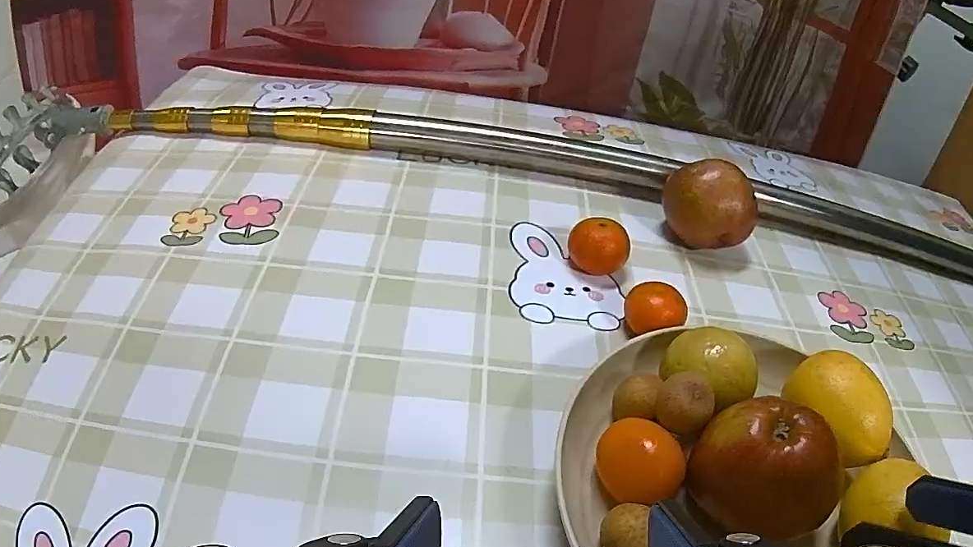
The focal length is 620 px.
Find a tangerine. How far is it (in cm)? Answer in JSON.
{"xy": [637, 457], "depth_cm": 23.1}
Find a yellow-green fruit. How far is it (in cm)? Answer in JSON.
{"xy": [833, 383], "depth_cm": 25.8}
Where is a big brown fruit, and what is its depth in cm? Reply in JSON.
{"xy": [765, 464], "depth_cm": 21.2}
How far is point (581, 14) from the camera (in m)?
0.616
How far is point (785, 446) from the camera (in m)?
0.212
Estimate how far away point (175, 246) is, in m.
0.301
